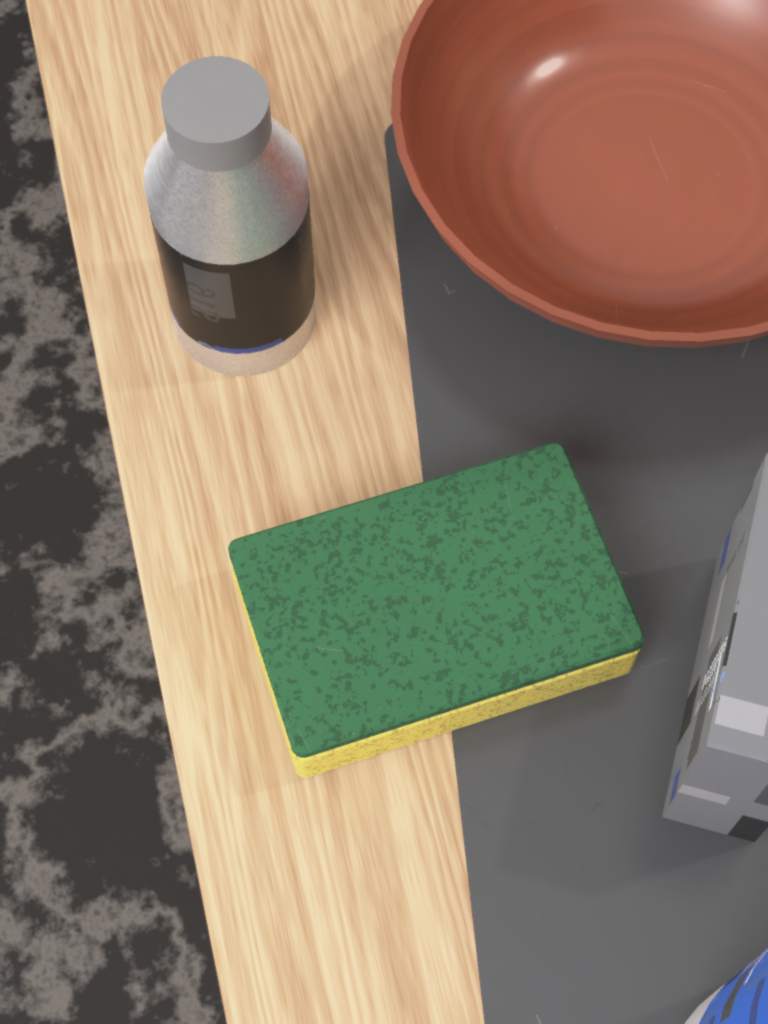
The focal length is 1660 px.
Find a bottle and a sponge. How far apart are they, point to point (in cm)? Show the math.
Bottle: pixel (231, 220), depth ≈ 47.7 cm
Sponge: pixel (433, 608), depth ≈ 48.9 cm
Offset in the image plane ≈ 12.6 cm
Depth offset = 48.9 - 47.7 = 1.2 cm
Total distance = sqrt(offset in the image plane^2 + depth offset^2) = sqrt(12.6^2 + 1.2^2) = 12.7 cm
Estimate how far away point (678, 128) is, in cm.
59.0
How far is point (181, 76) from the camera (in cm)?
46.3
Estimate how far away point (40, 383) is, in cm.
159.1
